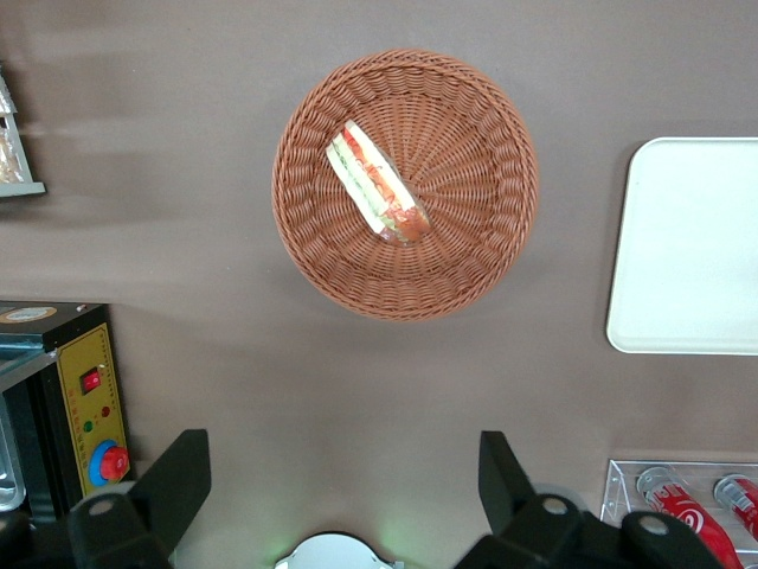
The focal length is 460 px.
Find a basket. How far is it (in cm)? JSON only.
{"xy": [474, 260], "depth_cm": 55.3}
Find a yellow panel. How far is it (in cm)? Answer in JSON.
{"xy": [89, 404], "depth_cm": 58.3}
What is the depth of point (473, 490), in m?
0.67
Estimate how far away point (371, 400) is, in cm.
64.0
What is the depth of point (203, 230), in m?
0.59
